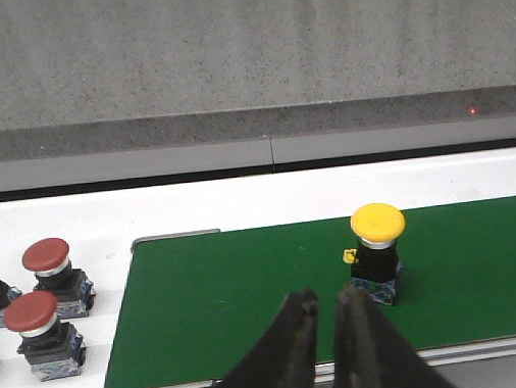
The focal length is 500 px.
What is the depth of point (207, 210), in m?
0.585
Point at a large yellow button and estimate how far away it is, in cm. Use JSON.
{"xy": [377, 222], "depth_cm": 35.2}
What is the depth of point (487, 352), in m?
0.366
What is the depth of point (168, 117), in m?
0.566
